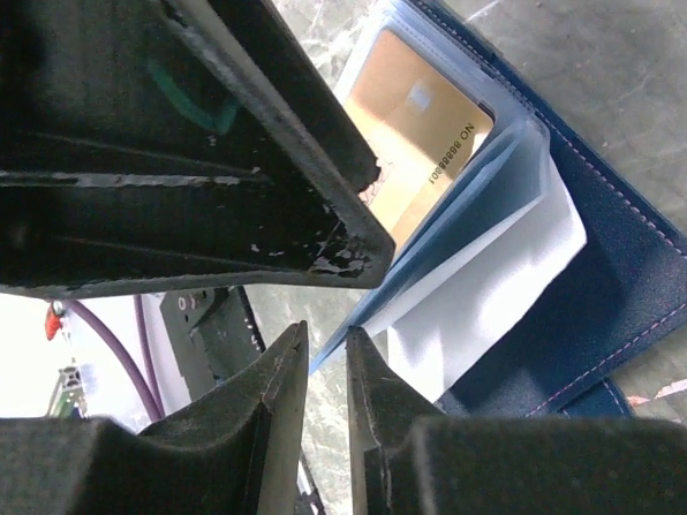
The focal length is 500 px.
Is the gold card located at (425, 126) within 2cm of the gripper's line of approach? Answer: Nope.
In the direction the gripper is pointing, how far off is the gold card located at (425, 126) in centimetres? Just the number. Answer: 6.7
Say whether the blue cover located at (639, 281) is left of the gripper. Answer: Nope.
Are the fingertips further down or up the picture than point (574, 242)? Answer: Down.
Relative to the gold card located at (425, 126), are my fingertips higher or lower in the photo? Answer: Lower.
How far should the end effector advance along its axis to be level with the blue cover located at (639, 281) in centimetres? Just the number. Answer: 0.6
